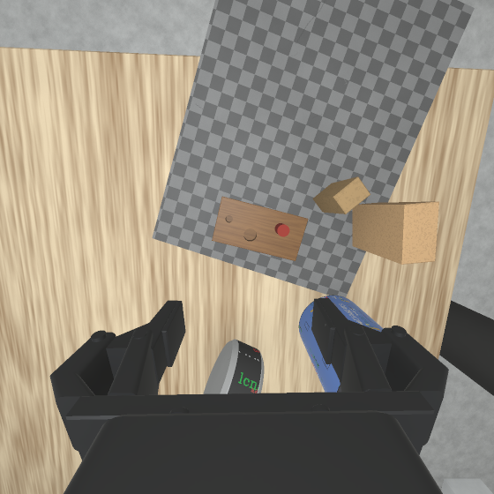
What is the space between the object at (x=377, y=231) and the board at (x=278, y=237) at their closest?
5.0 cm.

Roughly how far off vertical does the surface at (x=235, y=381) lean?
42°.

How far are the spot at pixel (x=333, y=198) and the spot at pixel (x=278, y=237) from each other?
6.8 cm.

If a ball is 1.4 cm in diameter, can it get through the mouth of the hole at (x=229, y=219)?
No.

